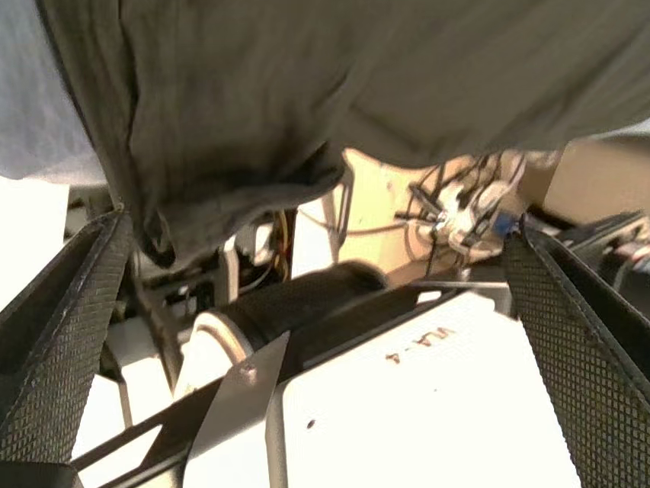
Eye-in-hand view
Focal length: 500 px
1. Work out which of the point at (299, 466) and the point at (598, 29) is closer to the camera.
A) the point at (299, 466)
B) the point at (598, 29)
A)
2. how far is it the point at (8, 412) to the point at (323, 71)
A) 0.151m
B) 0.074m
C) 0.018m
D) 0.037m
A)
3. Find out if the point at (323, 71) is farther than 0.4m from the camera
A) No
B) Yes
A)
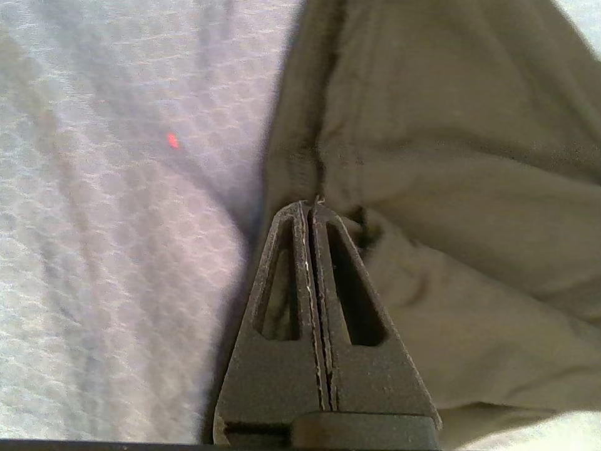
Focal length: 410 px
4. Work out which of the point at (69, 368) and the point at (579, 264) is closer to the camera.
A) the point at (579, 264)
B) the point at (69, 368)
B)
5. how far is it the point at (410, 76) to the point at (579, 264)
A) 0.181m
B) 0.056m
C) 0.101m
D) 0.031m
A)
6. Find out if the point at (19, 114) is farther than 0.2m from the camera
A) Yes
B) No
B)
